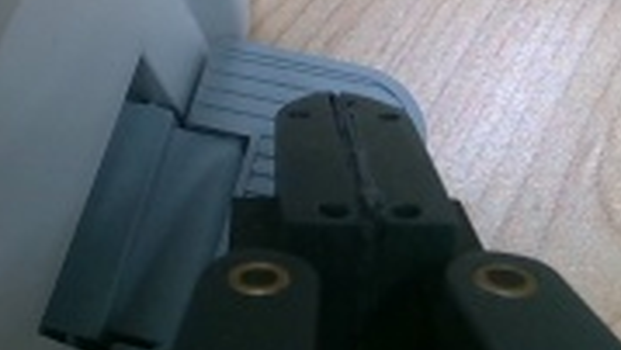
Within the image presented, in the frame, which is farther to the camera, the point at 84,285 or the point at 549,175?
the point at 549,175

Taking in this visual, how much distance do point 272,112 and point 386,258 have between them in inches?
1.58

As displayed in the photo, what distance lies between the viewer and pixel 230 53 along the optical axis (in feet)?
0.382

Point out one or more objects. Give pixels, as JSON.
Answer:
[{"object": "grey pedal", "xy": [289, 95]}]

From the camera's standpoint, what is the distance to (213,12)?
0.107 metres

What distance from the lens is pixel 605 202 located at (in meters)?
0.121

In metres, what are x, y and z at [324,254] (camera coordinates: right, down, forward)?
(0.001, 0.008, 0.077)

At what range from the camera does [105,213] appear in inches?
3.71

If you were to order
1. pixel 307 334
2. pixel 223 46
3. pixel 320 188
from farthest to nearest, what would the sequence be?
pixel 223 46 → pixel 320 188 → pixel 307 334

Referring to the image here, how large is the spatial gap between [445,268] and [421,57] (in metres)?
0.068

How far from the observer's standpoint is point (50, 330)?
8.8cm

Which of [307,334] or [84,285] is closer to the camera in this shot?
[307,334]

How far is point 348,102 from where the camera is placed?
0.333ft

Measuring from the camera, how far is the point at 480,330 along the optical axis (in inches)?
2.55

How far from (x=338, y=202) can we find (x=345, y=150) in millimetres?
11

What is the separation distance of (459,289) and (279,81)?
0.054 m

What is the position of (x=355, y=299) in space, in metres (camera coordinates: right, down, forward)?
(0.004, 0.013, 0.079)

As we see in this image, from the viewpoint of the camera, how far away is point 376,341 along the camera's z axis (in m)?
0.080
